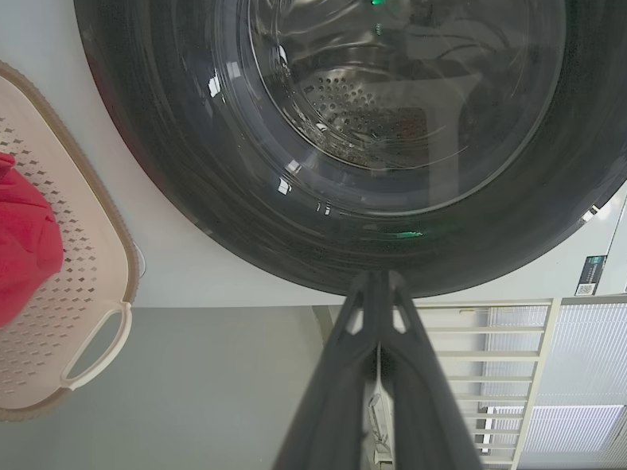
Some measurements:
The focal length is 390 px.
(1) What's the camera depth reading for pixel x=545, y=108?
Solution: About 12.6 in
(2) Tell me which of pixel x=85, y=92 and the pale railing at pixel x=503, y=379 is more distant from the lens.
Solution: The pale railing at pixel x=503, y=379
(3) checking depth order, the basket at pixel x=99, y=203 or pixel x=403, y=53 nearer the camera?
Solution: Pixel x=403, y=53
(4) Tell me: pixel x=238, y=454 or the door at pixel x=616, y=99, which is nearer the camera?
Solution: The door at pixel x=616, y=99
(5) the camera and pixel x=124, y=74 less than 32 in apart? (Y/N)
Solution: Y
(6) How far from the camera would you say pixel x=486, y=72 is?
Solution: About 13.6 in
